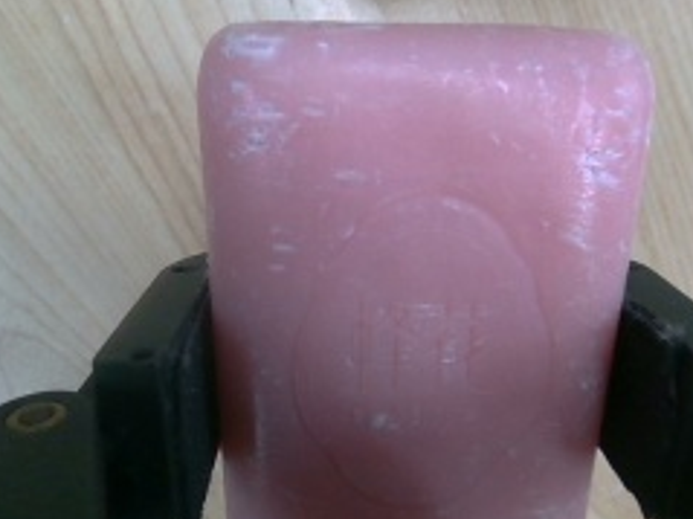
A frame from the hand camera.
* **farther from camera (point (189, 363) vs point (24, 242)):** point (24, 242)
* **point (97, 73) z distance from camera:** 13.8 cm
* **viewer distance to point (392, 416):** 6.9 cm
